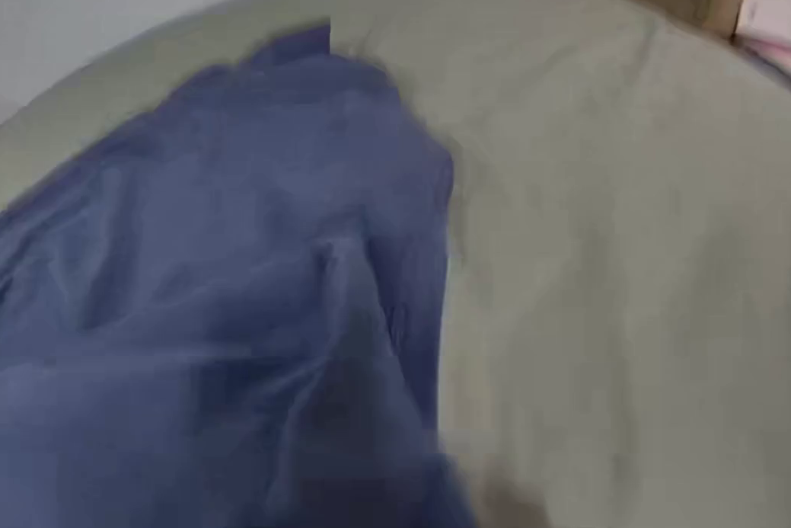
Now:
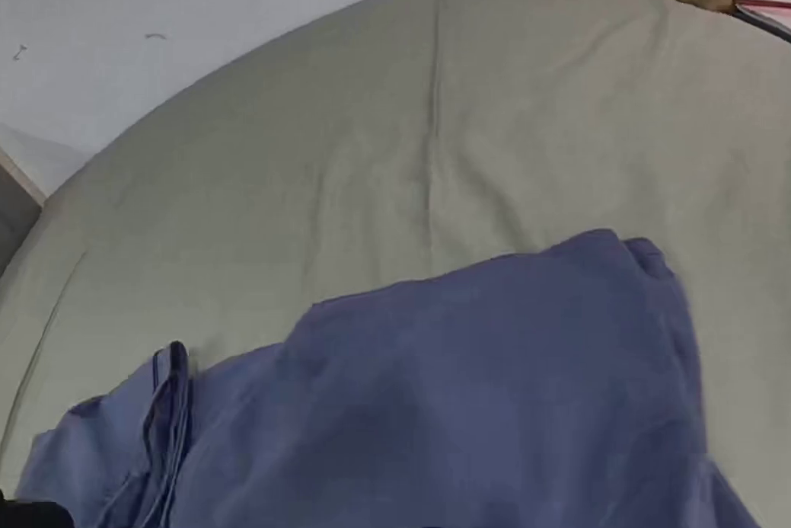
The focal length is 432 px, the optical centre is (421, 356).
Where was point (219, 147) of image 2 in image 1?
[108, 125]
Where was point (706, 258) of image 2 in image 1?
[654, 401]
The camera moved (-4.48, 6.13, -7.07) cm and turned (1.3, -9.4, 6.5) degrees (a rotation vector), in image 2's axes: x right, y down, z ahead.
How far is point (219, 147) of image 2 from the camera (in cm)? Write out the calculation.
Match in image 1: (108, 125)
Lens distortion: too large to triangulate
Estimated depth ~ 47.0 cm
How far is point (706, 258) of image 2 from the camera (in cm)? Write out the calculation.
Match in image 1: (654, 401)
Lens distortion: too large to triangulate
Estimated depth ~ 19.8 cm
